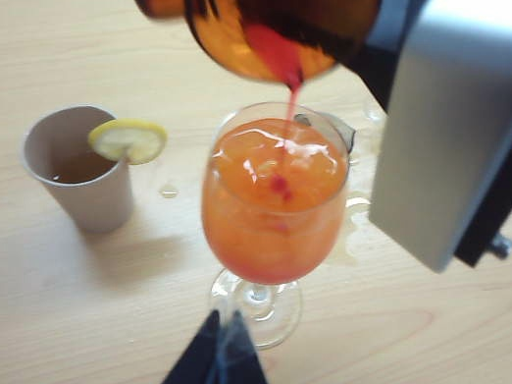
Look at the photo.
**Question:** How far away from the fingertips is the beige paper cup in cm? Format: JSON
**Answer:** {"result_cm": 24}

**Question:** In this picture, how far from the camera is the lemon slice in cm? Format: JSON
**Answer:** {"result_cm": 32}

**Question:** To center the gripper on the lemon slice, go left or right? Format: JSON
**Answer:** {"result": "left"}

